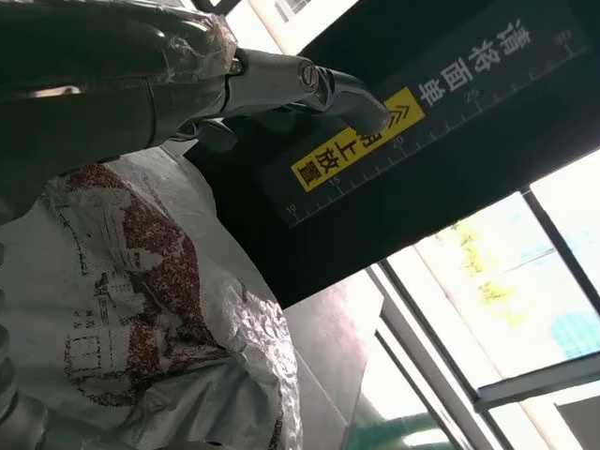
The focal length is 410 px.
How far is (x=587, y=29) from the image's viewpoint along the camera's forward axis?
0.208 m

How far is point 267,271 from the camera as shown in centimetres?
31.4

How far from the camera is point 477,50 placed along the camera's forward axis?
0.740 ft

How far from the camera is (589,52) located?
0.692ft

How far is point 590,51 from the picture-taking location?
210 mm
